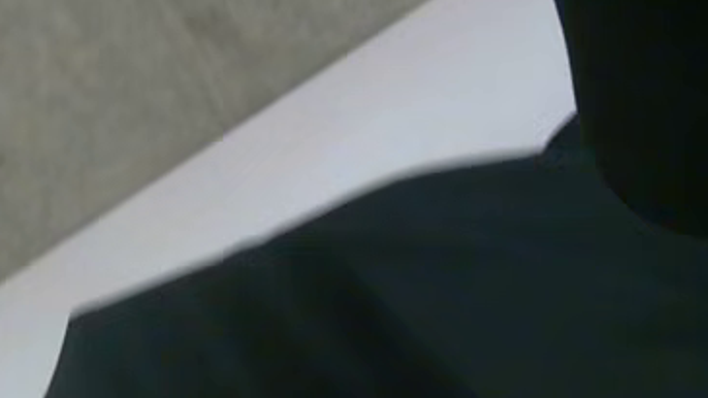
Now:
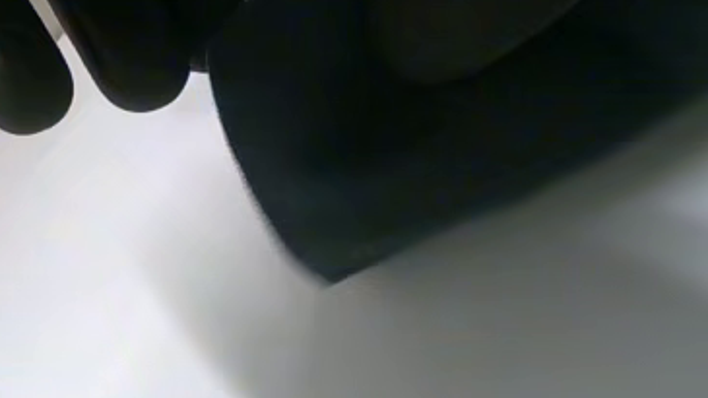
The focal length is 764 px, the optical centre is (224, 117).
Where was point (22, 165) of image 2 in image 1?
[21, 330]
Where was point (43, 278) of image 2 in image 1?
out of view
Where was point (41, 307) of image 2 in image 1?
out of view
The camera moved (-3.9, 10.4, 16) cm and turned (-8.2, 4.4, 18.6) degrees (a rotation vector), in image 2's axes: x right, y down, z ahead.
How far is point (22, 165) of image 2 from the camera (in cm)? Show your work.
In image 1: (21, 330)
Lens distortion: small
Without the rotation = (21, 330) rotated by (8.2, -4.4, -18.6) degrees = (27, 282)
Parallax in y = 282 − 165 = 117 px
Pixels from centre = 282 − 117 = 165 px
Depth = (focal length × move down − pixels from centre × move ahead) ÷ parallax = (764 × 10.4 − 165 × 16) ÷ 117 = (7945.6 − 2640) ÷ 117 = 5305.6 ÷ 117 = 45.3 cm
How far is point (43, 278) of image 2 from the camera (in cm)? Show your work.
In image 1: out of view, so can't triangulate
Depth ≈ 32.3 cm
